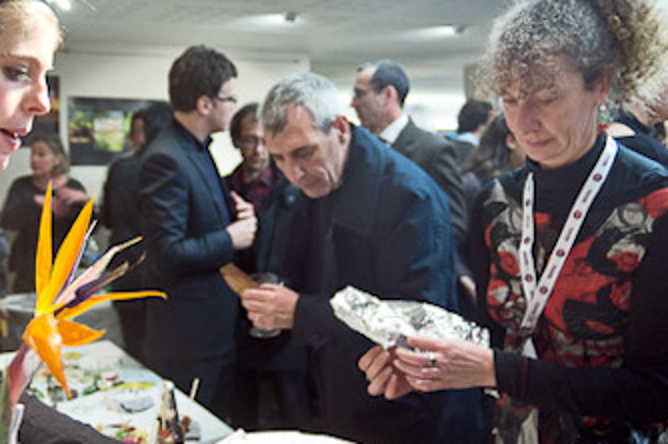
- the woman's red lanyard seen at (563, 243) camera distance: 4.1 feet.
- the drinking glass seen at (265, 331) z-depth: 5.6 feet.
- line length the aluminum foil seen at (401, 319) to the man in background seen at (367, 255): 1.0 feet.
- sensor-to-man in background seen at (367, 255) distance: 5.3 feet.
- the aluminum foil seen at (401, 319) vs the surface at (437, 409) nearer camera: The aluminum foil seen at (401, 319).
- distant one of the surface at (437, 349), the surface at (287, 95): The surface at (287, 95).
